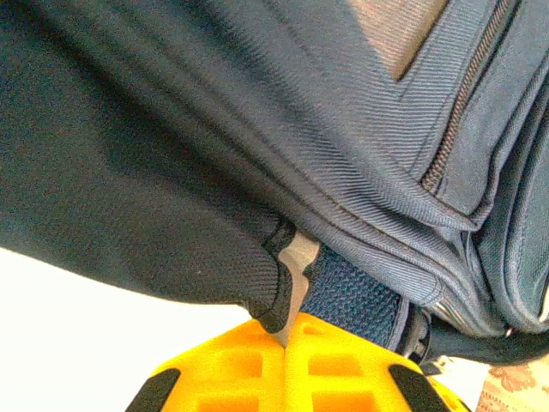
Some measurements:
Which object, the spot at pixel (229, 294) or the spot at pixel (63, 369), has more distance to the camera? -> The spot at pixel (63, 369)
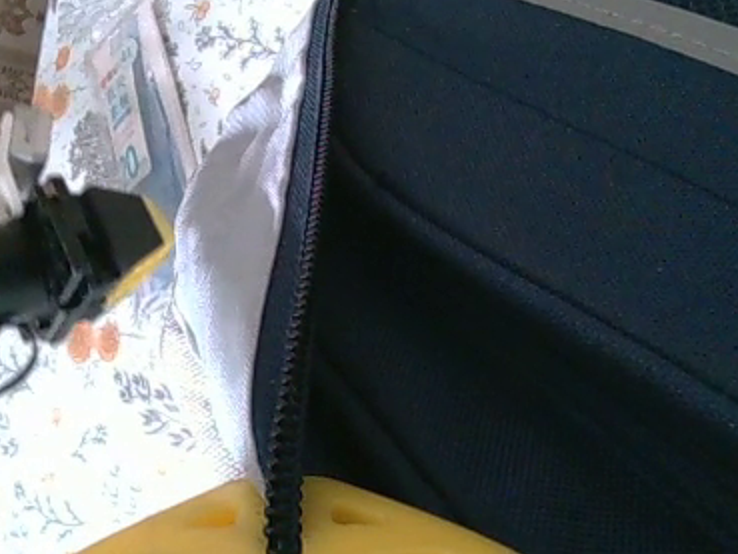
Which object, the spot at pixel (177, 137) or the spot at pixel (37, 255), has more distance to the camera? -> The spot at pixel (177, 137)
